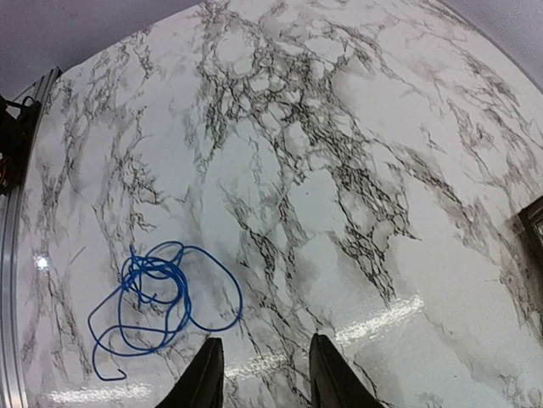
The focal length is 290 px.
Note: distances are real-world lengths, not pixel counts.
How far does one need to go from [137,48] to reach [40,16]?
26.7 cm

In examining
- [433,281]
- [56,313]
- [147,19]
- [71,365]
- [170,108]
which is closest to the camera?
[433,281]

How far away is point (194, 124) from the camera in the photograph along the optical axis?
301 mm

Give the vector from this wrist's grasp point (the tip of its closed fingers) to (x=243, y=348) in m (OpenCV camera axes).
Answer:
(-0.017, 0.055, 0.102)

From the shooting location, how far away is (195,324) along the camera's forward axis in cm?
21.0

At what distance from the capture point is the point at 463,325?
169mm

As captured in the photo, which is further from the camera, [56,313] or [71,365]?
[56,313]

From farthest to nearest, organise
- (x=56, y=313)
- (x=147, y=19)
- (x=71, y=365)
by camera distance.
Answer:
1. (x=147, y=19)
2. (x=56, y=313)
3. (x=71, y=365)

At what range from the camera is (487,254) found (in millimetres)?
186

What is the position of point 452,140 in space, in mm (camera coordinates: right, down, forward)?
(178, -58, 234)

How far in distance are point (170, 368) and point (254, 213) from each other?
5.68 inches

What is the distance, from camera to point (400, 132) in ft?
0.816

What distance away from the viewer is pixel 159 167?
28.5 centimetres

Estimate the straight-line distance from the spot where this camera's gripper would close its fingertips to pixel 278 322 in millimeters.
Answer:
112

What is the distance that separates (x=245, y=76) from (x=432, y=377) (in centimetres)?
34.3

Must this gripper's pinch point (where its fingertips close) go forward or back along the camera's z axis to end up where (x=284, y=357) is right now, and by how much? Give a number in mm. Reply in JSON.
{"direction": "forward", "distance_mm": 95}

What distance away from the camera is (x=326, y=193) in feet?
0.777

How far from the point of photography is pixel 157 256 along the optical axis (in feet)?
0.793

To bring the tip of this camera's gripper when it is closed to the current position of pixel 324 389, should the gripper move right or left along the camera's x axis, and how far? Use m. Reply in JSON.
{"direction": "right", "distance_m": 0.017}

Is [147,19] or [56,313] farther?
[147,19]

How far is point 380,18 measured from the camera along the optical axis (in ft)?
1.091

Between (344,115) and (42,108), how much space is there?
522 millimetres

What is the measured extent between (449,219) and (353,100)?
147mm

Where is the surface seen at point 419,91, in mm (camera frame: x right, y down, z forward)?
(164, -116, 265)

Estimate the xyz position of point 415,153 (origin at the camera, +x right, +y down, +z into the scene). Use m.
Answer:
(0.135, -0.043, 0.236)

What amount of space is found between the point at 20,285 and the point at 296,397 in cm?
33.2

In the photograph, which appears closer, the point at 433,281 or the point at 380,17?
the point at 433,281
